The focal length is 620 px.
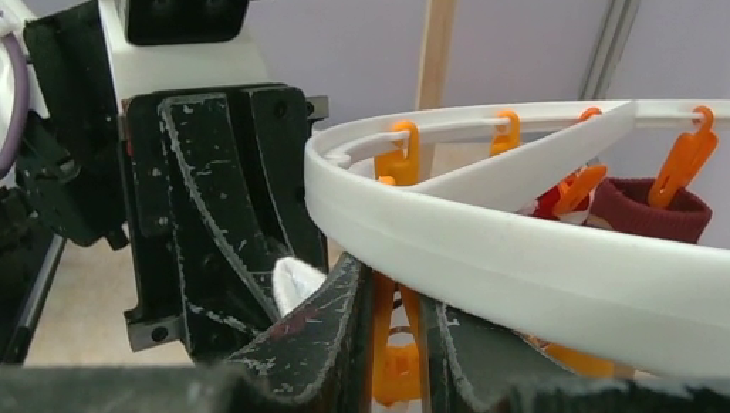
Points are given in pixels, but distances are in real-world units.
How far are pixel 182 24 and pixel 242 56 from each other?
27mm

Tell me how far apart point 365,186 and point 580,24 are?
0.851 meters

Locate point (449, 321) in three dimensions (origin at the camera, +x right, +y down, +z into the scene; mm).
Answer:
(13, 17, 93)

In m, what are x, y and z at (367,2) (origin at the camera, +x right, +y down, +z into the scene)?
(0.004, -0.277, 0.817)

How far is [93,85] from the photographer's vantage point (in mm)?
282

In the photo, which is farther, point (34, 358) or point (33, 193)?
point (34, 358)

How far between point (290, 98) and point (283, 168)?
2.7 cm

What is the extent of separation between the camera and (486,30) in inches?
33.81

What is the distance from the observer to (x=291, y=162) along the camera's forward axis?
22.4 centimetres

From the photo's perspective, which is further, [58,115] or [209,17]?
[58,115]

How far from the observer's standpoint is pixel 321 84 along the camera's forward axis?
2.962ft

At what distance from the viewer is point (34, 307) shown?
0.683 metres

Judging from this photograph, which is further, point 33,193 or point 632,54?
point 632,54

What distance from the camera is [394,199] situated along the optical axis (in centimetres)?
10.9

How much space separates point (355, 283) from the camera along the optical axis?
0.366 ft

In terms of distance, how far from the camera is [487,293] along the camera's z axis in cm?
9.5

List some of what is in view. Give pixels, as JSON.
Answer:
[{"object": "hanger", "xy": [611, 283]}]

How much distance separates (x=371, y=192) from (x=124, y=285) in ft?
2.153
